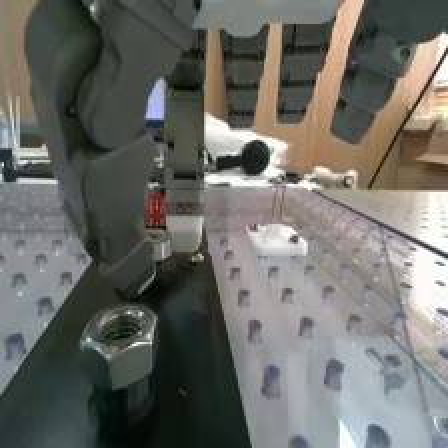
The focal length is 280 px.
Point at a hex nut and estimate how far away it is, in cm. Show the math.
Pixel: (117, 347)
Edges: (81, 347), (155, 347)
Size in pixels = 155 − 81 = 74 px
True size ≈ 1.8 cm
Distance from the camera = focal length × true size / size in pixels = 280 × 1.8 / 74 = 6.8 cm
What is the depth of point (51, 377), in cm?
8.3
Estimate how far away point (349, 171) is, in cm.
279.1
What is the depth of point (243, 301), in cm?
14.1
